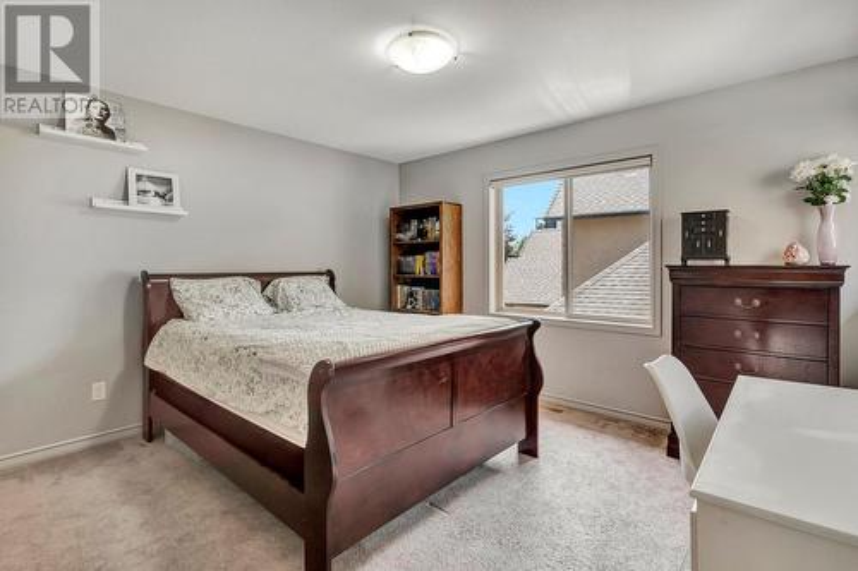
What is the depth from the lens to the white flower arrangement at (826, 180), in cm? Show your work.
Edge pixels: (789, 176), (854, 176)
True span across the view ≈ 35.0 cm
Span in the image = 854 − 789 = 65 px
Focal length ≈ 420 px
Distance from the camera = focal length × true span ÷ span in the image = 420 × 35.0 ÷ 65 = 226.2 cm
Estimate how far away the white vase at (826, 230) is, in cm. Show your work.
Edge pixels: (825, 204), (827, 265)
True span across the view ≈ 33.2 cm
Span in the image = √((827 − 825)² + (265 − 204)²) = 61 px
Distance from the camera = focal length × true span ÷ span in the image = 420 × 33.2 ÷ 61 = 228.6 cm
